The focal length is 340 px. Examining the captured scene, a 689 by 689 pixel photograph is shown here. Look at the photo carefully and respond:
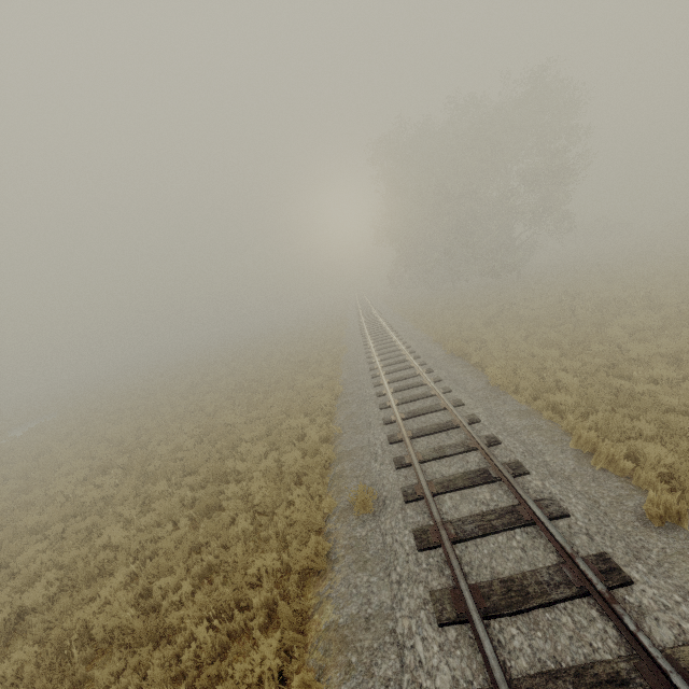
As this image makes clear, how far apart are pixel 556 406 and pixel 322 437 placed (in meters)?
7.18

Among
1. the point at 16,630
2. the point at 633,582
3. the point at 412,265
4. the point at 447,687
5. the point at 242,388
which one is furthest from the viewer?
the point at 412,265

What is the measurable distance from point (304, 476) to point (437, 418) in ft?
13.5

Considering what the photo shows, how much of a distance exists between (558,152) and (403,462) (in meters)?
28.1

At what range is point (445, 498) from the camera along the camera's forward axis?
6.67 metres

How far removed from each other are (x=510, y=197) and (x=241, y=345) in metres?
33.6

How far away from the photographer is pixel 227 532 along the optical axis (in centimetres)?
785

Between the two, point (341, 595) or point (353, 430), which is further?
point (353, 430)

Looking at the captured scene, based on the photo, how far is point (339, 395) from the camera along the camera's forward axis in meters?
15.1

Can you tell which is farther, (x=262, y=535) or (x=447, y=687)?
(x=262, y=535)

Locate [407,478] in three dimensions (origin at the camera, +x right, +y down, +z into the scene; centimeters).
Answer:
(139, 296, 762)

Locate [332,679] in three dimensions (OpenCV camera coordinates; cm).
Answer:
(-16, 428, 439)

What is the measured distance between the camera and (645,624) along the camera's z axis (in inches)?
152

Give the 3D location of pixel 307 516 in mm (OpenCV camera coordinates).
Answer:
(-833, 3853, 7730)

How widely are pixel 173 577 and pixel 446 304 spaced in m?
29.5

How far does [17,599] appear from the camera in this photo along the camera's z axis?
7.62 metres

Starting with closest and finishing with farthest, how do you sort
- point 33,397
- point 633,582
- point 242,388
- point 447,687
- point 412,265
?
point 447,687, point 633,582, point 242,388, point 412,265, point 33,397

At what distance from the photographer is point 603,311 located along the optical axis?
55.3 ft

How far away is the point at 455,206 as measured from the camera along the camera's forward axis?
3406 cm

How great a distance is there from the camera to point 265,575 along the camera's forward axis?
261 inches

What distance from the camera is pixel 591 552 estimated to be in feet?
15.9

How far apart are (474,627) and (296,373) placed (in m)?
17.8

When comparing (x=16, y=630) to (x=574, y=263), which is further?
(x=574, y=263)
